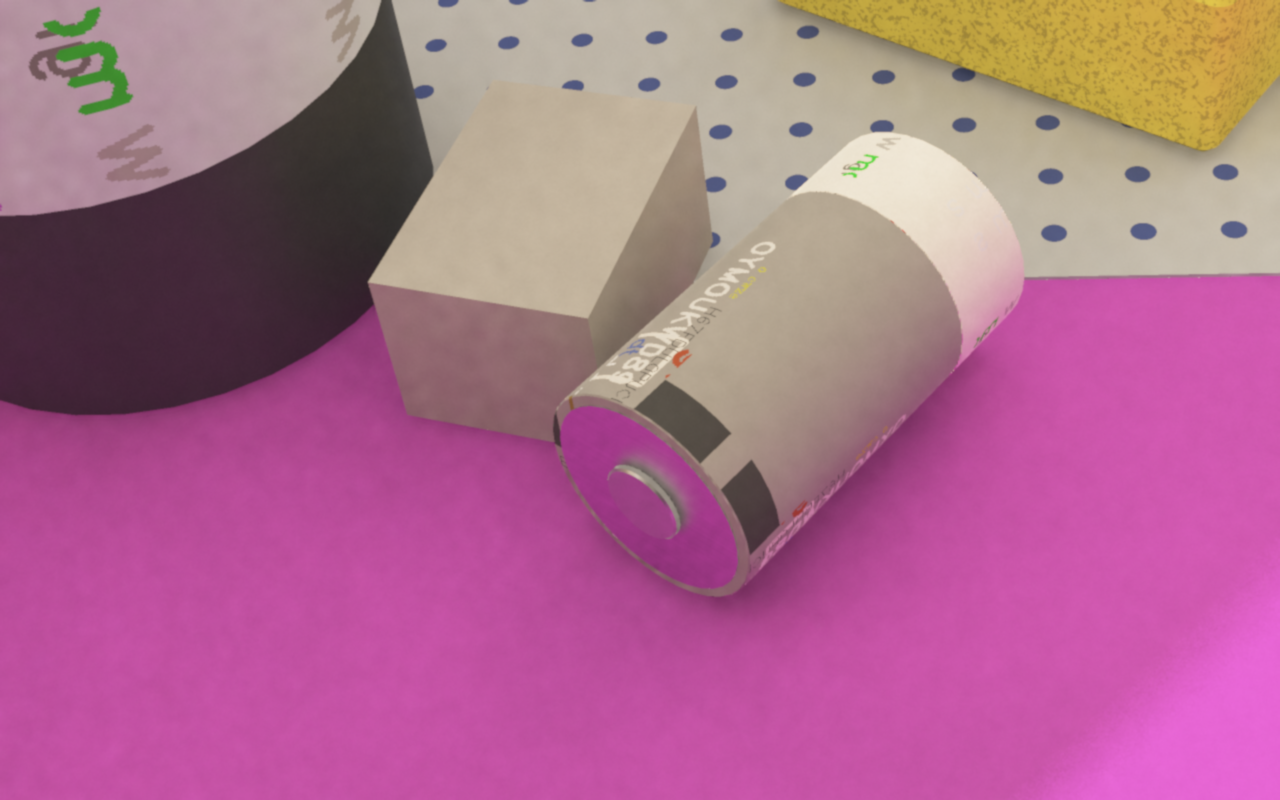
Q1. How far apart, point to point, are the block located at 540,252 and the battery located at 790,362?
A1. around 44 mm

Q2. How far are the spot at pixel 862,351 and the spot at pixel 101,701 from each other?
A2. around 110 mm

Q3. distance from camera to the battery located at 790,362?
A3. around 250 mm

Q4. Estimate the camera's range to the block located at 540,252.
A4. around 274 mm

